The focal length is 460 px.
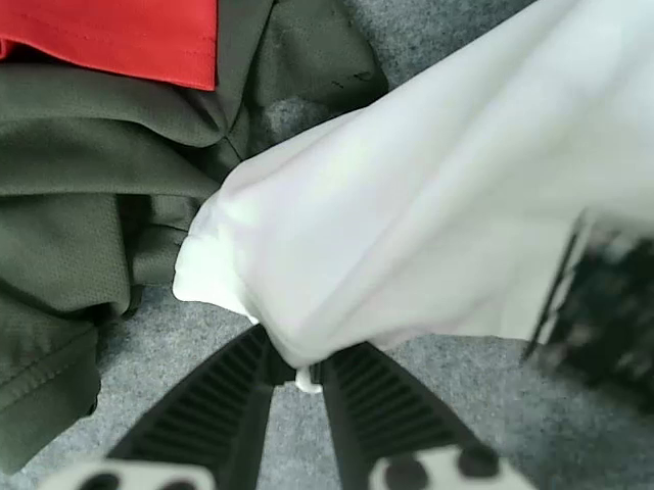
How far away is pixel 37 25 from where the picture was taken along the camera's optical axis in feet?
0.469

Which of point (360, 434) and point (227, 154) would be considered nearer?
point (360, 434)

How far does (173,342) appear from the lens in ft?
0.717

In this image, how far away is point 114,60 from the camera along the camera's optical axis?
15.4 cm

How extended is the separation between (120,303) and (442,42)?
6.40 inches

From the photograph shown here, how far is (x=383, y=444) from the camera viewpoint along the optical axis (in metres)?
0.084

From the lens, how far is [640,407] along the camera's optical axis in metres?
0.204

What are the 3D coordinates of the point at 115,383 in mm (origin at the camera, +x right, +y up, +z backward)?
(-102, -67, -226)

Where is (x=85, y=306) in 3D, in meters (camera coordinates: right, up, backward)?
(-0.085, -0.022, -0.165)

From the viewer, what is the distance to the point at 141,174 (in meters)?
0.156

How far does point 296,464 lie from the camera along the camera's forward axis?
0.224m

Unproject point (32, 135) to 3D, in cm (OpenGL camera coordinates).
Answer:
(-9.6, 3.6, -15.1)

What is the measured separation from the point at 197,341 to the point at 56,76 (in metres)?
0.124

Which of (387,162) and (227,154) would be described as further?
(227,154)

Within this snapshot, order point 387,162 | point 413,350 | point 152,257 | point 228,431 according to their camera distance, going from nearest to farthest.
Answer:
point 228,431
point 387,162
point 152,257
point 413,350

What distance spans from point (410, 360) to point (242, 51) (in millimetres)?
147

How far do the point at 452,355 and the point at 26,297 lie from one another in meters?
0.169

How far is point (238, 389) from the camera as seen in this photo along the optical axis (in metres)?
0.100

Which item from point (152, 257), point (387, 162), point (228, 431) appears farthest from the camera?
point (152, 257)

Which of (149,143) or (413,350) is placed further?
(413,350)

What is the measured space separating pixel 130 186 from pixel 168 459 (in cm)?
10.3

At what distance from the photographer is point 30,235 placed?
0.153m

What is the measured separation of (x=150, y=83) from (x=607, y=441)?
241mm
